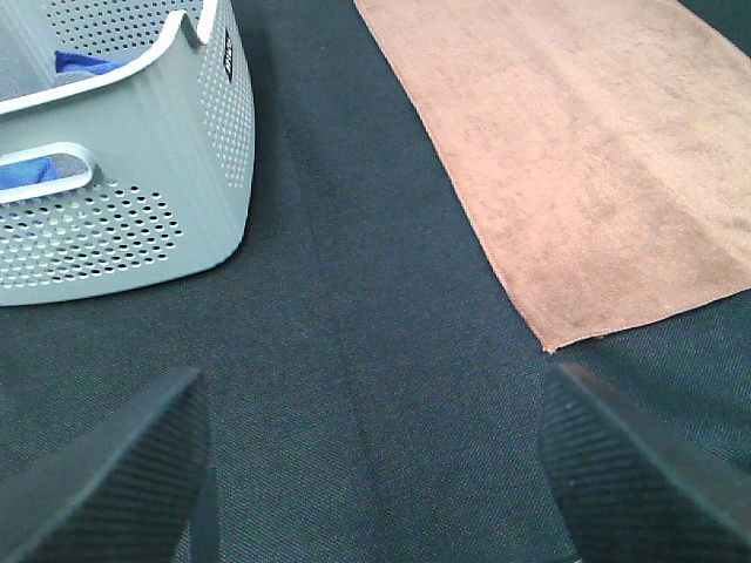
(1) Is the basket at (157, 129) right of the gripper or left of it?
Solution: left
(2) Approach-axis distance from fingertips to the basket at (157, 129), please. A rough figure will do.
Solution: 23 centimeters
